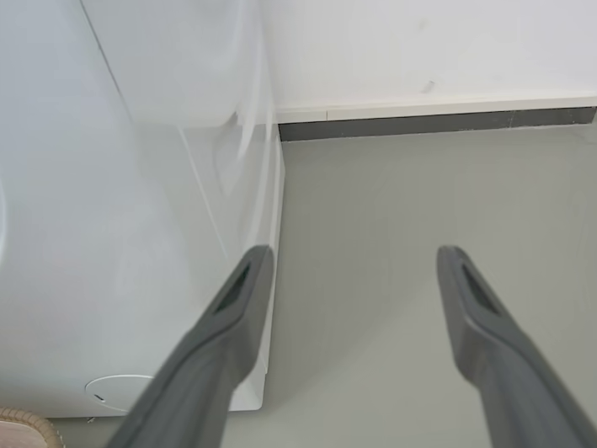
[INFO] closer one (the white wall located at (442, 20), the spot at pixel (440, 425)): the spot at pixel (440, 425)
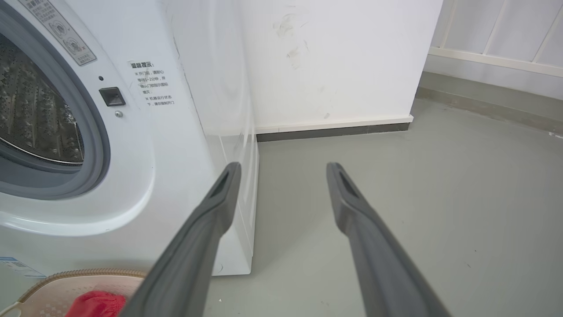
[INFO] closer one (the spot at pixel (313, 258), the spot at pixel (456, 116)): the spot at pixel (313, 258)
